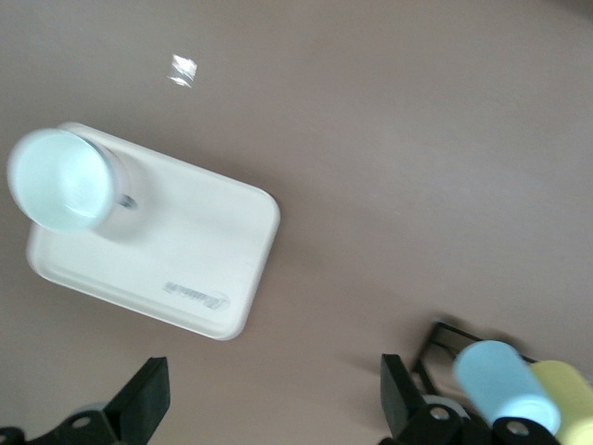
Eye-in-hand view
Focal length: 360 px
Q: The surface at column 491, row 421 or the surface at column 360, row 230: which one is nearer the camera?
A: The surface at column 491, row 421.
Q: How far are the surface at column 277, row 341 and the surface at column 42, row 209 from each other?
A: It comes to 34.9 cm.
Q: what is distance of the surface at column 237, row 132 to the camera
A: The camera is 45.8 cm from the surface at column 237, row 132.
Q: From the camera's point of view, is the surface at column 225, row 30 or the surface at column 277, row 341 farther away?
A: The farther one is the surface at column 277, row 341.
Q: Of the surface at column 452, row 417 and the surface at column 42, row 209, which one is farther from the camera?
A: The surface at column 42, row 209 is the more distant one.
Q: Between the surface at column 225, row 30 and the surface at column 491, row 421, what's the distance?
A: I get 52.6 cm.
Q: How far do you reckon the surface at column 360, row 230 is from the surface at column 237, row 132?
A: They're about 20.4 cm apart.
